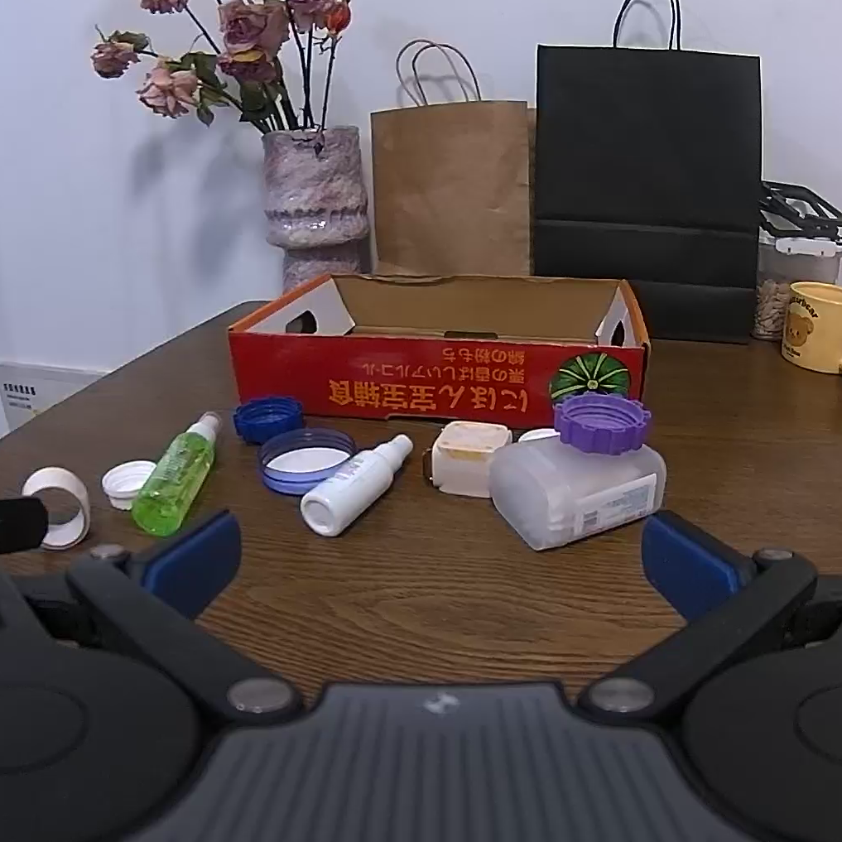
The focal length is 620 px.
Is the arm less likely to bump nearby things while moving the purple cap at (590, 423) than while moving the yellow mug?
yes
For the purple cap at (590, 423) and the yellow mug to be equally far from the camera by moving only the yellow mug, should the yellow mug go toward the camera or away from the camera?
toward the camera
Sorting items by how far they are from the camera, closest first, does the purple cap at (590, 423) come after the yellow mug?
no
Viewing this photo the right way up, on which side of the purple cap at (590, 423) does the yellow mug appear: left or right?
right
If the frame stays fixed, which way must the picture move to put the purple cap at (590, 423) in the centre, right or left?
left
Numbering the items starting from the image's left edge, which gets number 1, the blue cap at (259, 420) or the yellow mug?
the blue cap
